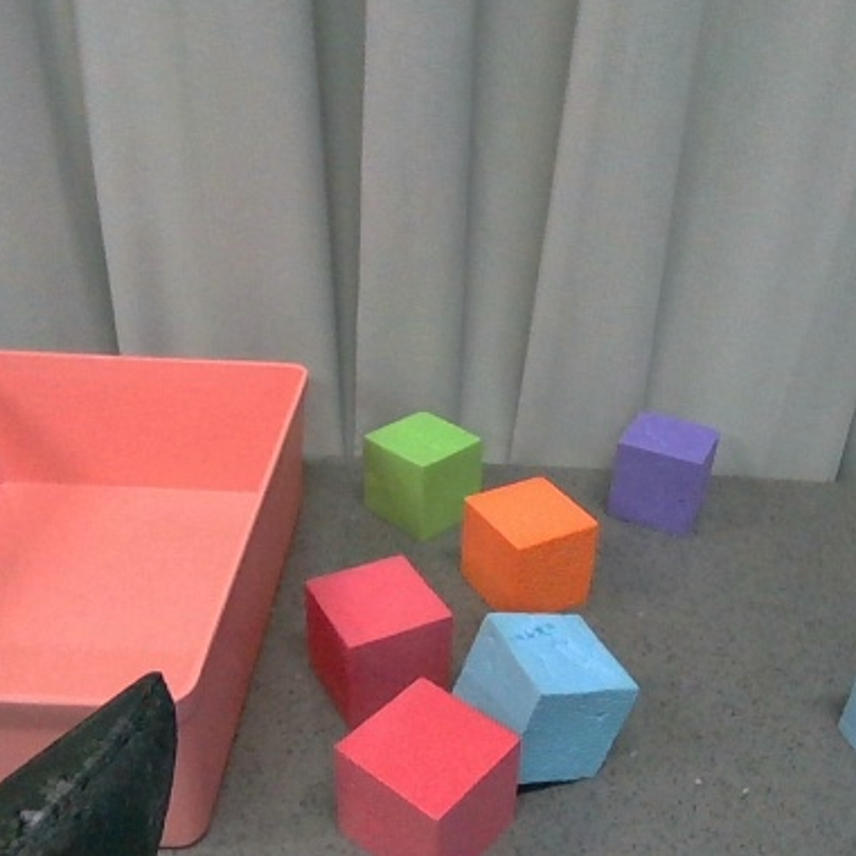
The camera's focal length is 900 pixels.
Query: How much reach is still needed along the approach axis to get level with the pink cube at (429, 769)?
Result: 205 mm in the pointing direction.
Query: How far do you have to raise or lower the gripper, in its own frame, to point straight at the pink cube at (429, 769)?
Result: You'd move 203 mm down.
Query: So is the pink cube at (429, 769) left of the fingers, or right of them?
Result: Going by the photo, left.
